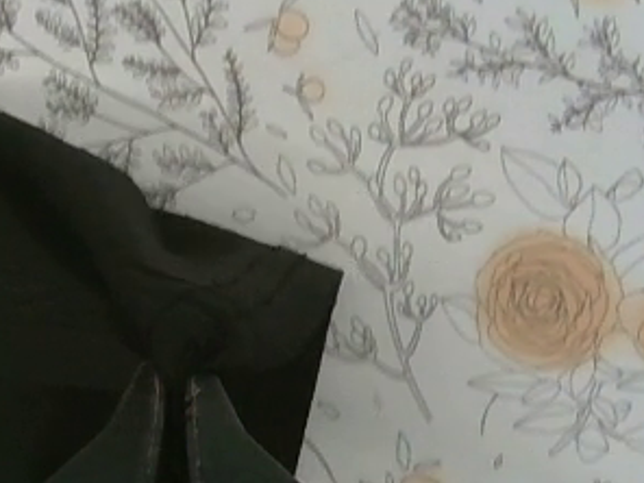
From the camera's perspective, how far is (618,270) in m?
0.255

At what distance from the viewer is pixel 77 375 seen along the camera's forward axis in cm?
24.0

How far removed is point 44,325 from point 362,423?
0.316 feet

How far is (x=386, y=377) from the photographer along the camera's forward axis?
251 millimetres

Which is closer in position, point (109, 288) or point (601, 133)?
point (109, 288)

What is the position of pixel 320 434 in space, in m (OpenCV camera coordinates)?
(-0.001, 0.056, 0.249)

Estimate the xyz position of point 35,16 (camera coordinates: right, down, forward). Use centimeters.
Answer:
(-8.7, -6.9, 25.3)

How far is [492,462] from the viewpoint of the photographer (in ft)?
0.822

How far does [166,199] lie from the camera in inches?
9.89

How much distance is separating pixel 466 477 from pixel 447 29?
0.129 m

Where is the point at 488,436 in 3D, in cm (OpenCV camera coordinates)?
(4.6, 5.5, 25.1)

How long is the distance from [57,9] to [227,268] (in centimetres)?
9.6

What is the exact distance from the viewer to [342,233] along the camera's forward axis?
0.829 feet

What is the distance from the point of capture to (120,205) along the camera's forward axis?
24.1 centimetres

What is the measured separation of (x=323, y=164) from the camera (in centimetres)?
25.4

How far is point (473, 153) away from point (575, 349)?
0.062m

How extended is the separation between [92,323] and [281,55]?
96 mm

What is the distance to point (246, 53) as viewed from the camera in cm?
25.5

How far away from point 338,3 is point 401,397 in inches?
4.57
